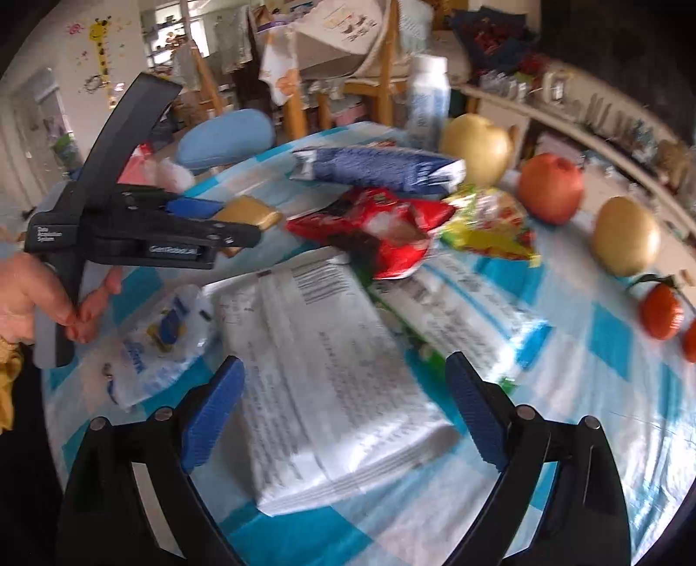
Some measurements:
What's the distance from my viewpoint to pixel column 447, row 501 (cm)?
About 8.8 cm
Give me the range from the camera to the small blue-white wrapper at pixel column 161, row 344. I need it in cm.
About 13.1 cm
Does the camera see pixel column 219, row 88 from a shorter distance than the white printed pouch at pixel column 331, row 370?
No
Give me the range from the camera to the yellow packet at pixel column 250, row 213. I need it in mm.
About 222 mm
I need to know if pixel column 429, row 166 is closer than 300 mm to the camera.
Yes
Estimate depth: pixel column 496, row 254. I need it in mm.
About 174 mm
